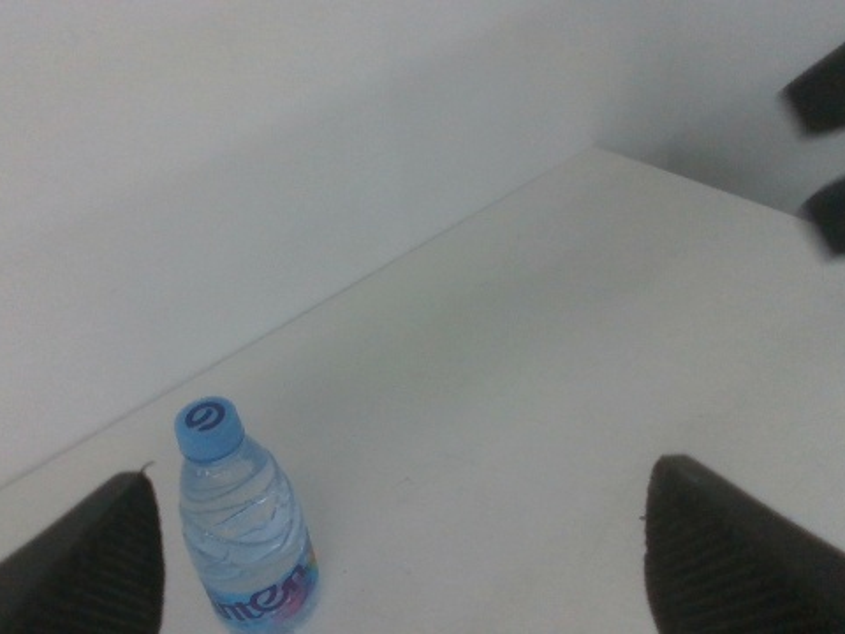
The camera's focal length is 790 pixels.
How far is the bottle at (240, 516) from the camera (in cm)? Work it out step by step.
True size ≈ 6.1 cm
Opposite edges: (183, 536), (295, 498)
Apparent size = √((295 − 183)² + (536 − 498)²) = 118 px
Depth = focal length × true size / apparent size = 790 × 6.1 / 118 = 40.8 cm
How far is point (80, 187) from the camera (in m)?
0.536
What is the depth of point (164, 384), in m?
0.660
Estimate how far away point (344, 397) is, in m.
0.632
